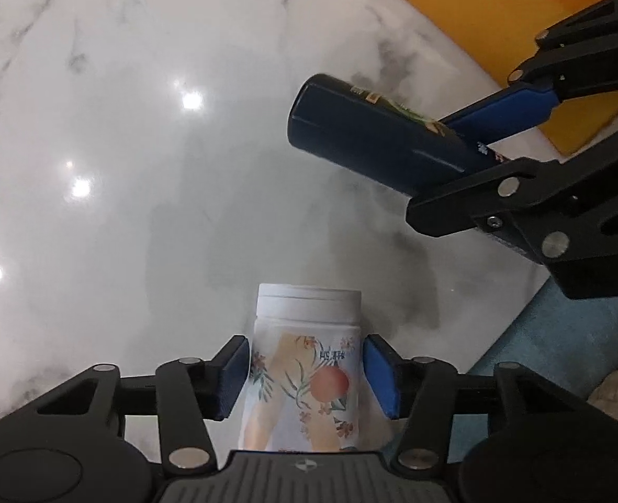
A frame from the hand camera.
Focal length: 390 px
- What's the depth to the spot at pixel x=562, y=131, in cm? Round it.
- 19 centimetres
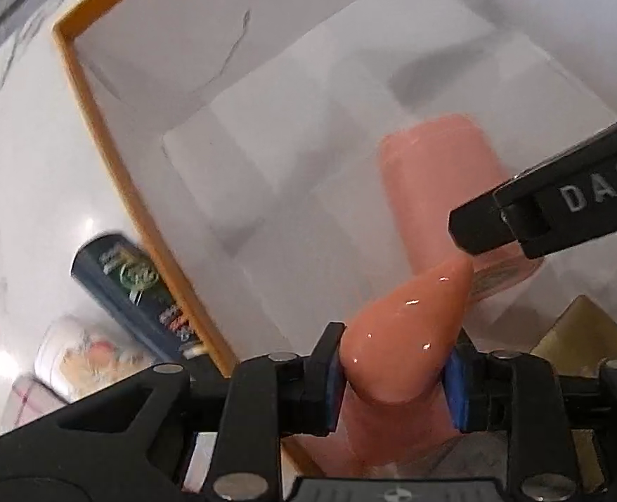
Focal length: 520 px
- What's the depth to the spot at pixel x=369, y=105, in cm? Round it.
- 29 centimetres
